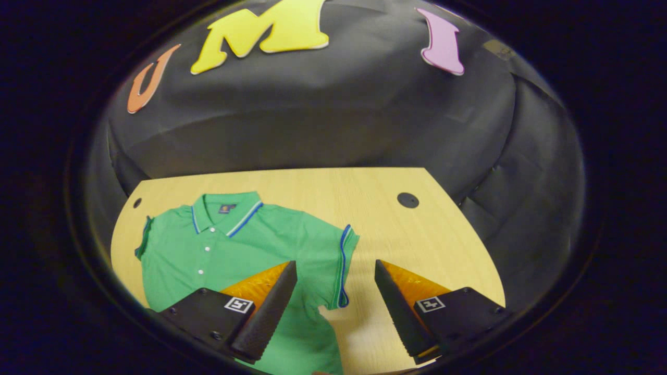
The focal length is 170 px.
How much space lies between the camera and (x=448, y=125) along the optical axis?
0.37 m

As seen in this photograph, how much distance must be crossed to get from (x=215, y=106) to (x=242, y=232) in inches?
13.09

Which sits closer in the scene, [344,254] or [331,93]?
[344,254]

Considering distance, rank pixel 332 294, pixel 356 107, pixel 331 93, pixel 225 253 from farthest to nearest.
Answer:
pixel 356 107 > pixel 331 93 > pixel 225 253 > pixel 332 294

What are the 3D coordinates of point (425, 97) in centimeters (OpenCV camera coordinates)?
(23.2, -27.3, 31.3)

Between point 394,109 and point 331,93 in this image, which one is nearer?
point 331,93

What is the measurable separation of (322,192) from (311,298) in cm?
24.6

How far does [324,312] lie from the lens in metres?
0.17

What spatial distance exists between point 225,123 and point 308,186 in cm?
27.7

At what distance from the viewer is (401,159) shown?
1.504 ft

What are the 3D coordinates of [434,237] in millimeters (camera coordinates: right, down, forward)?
(195, 100, 274)

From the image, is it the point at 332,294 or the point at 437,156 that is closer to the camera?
the point at 332,294

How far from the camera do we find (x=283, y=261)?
0.23m

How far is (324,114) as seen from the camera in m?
0.34

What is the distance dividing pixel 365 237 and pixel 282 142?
307 mm

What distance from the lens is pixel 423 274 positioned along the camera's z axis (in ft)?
0.69

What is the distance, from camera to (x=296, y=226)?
290mm

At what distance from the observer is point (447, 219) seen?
0.31m

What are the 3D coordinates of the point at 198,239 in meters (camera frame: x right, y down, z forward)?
(-0.261, 0.105, 0.230)

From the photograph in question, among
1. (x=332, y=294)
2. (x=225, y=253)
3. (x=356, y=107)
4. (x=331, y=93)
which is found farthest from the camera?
(x=356, y=107)

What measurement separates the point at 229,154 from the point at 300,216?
28.1 centimetres

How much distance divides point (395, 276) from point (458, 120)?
20.43 inches

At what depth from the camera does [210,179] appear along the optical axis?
1.236 ft
